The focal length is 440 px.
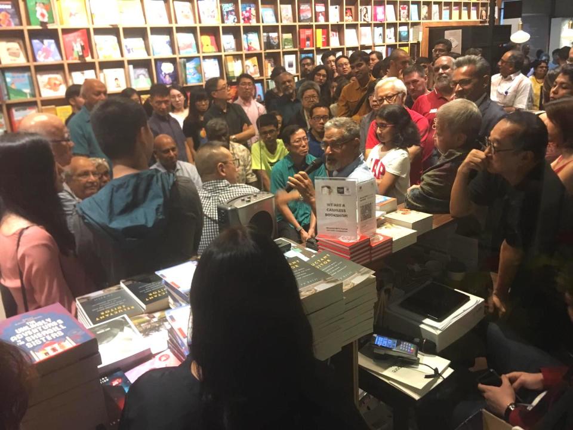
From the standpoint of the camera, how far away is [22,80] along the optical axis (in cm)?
382

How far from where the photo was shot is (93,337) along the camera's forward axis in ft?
3.49

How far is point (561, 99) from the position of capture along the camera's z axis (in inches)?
64.3

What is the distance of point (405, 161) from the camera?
2395 millimetres

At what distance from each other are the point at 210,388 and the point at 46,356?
38cm

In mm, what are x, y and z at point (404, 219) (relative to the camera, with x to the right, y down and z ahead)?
(500, 19, 1875)

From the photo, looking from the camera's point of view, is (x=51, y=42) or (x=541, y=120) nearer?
(x=541, y=120)

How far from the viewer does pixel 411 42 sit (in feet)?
11.3

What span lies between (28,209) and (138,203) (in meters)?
0.34

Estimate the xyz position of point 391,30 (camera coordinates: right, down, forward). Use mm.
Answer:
(925, -1631, 3924)

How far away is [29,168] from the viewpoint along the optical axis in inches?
56.3

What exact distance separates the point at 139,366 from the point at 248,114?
311 centimetres

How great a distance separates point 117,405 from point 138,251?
0.57m

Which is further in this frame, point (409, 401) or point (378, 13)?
point (378, 13)

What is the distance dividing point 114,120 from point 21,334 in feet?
2.46

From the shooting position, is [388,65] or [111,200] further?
[388,65]

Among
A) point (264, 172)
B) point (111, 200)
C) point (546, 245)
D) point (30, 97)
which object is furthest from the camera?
point (30, 97)

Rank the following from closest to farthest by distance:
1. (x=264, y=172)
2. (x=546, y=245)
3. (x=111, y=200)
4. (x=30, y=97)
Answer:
(x=111, y=200)
(x=546, y=245)
(x=264, y=172)
(x=30, y=97)

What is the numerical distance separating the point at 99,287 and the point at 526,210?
1.69 meters

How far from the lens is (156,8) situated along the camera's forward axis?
3.84m

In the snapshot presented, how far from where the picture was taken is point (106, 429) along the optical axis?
1117 millimetres

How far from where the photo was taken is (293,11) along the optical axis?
3.80 metres

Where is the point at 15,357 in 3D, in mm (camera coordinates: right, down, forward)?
(-520, 273, 854)
